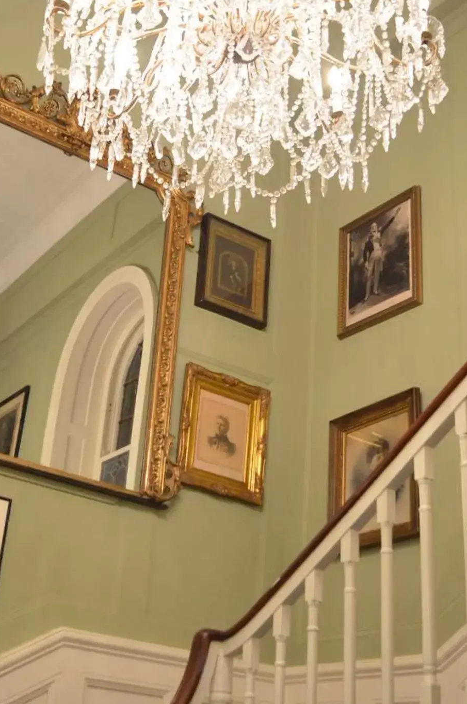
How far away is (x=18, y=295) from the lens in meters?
4.56

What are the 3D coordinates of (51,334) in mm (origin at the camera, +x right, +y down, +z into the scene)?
(-861, -84, 4614)

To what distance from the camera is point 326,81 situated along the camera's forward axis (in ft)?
18.0

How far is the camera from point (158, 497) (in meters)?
4.54

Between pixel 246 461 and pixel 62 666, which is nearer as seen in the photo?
pixel 62 666

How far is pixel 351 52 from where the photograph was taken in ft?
11.7

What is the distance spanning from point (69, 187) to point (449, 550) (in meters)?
2.48

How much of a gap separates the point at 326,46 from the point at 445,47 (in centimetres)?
149

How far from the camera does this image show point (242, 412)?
5.02 meters

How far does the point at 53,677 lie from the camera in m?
4.01

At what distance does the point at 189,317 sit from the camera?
5012mm

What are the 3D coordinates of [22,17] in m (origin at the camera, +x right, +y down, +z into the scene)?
(-1.08, -1.72, 5.01)

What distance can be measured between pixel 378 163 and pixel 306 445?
1.57 m

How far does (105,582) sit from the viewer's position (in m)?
4.34

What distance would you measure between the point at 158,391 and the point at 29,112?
1535mm

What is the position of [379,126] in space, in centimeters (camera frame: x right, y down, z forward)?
(51, -79, 350)

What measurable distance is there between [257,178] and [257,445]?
5.12ft

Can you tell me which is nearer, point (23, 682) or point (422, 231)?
point (23, 682)

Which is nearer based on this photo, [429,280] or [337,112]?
[337,112]

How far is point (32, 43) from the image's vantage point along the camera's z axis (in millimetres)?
5000

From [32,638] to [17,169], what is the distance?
7.27 feet
